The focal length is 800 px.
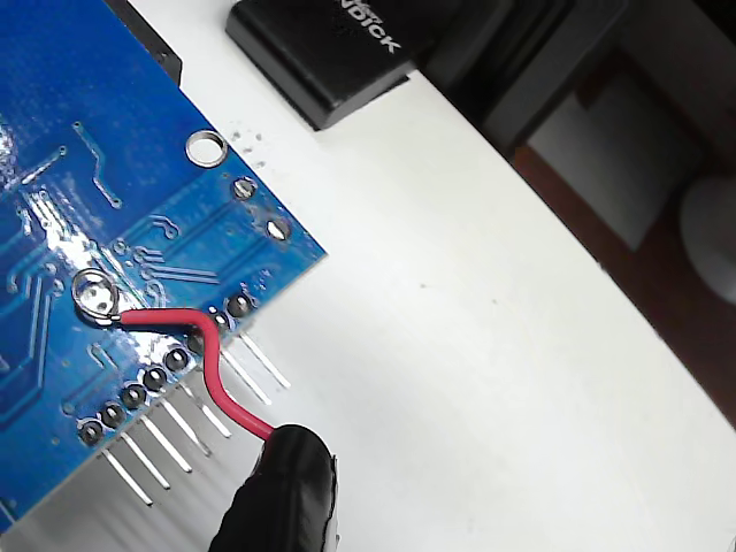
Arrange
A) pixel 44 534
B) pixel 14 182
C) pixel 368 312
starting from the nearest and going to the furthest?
pixel 14 182 < pixel 44 534 < pixel 368 312

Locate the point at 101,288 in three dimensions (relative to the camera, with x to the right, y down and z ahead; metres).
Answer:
(-0.049, 0.002, 0.126)

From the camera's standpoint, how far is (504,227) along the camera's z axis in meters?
0.240

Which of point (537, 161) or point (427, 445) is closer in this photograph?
point (427, 445)

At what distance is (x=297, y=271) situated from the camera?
5.43 inches

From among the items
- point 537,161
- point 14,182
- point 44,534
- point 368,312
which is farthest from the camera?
point 537,161

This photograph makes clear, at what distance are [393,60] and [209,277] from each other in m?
0.125

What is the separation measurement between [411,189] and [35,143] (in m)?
0.127

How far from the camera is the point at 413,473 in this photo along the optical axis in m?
0.208

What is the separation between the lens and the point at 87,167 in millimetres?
133

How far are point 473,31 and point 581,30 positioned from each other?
1.59 inches

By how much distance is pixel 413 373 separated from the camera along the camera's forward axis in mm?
217

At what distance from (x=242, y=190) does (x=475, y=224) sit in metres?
0.111

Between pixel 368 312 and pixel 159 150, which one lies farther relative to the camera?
pixel 368 312

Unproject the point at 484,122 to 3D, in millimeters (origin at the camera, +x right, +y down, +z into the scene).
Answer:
(31, -50, 250)

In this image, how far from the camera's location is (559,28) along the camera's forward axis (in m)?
0.204

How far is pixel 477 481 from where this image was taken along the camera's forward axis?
0.695 ft

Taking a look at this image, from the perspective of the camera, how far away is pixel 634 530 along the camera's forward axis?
0.220 meters

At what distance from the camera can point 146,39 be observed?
0.149m

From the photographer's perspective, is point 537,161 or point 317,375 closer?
point 317,375

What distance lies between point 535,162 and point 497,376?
333 mm

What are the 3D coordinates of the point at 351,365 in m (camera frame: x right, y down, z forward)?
(-0.010, 0.023, 0.213)

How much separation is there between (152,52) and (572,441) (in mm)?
157
